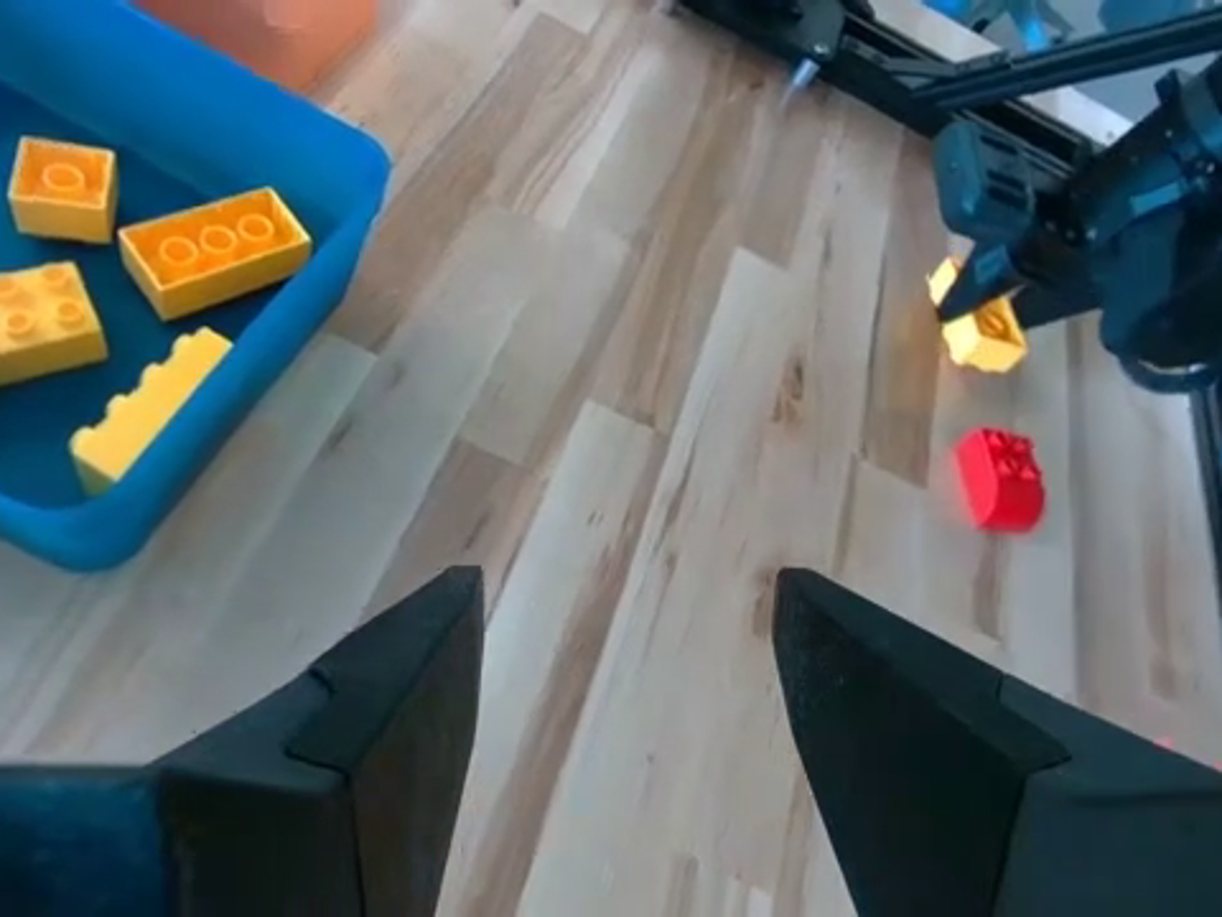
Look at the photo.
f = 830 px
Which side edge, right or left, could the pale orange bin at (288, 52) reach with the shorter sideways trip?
Left.

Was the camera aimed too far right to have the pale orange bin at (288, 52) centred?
Yes.

